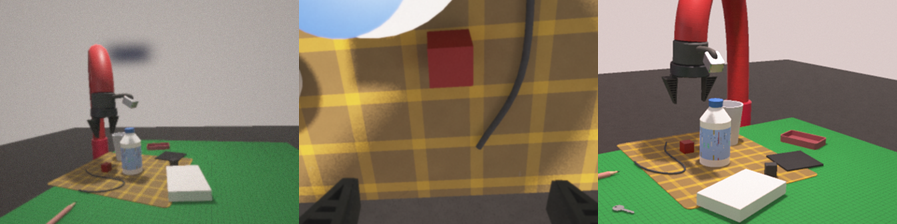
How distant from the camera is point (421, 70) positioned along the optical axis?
23.3cm

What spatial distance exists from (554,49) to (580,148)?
0.08 meters

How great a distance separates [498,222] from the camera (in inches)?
49.28

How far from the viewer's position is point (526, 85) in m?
0.24

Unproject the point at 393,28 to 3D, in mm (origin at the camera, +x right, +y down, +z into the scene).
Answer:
(-16, -25, 111)

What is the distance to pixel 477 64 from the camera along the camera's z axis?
0.23 m

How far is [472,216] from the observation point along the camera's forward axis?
1233 millimetres

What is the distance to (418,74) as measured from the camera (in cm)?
23.4

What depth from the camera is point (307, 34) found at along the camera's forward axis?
215 mm

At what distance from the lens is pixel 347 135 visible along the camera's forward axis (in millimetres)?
258

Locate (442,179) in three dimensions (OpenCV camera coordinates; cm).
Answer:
(-0.5, 5.0, 28.5)

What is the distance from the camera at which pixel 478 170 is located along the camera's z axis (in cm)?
28.2

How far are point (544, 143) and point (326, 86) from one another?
0.501ft

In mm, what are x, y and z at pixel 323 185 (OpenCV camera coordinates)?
(-94, 55, 283)
